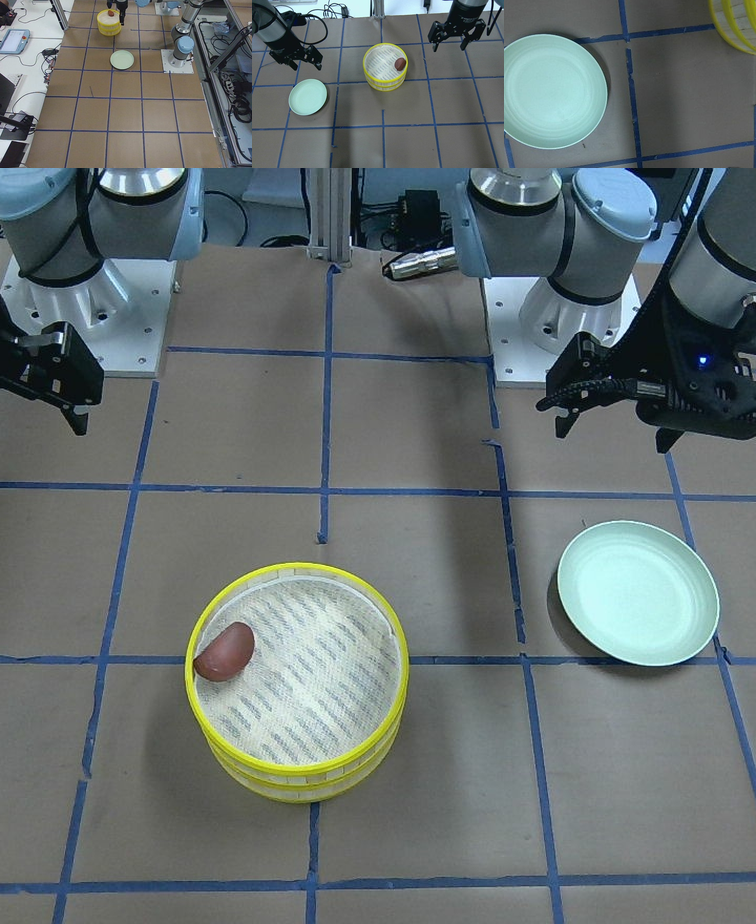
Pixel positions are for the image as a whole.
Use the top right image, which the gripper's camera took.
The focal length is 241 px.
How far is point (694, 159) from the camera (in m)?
0.495
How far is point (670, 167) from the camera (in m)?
0.494
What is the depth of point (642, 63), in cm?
44.5
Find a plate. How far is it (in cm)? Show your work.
Position in the image: (547, 91)
Edges: (547, 34), (547, 149)
Size in the image = 149 - 34 = 115 px
Actual size ≈ 20.6 cm
Depth = focal length × actual size / size in the image = 241 × 20.6 / 115 = 43.2 cm
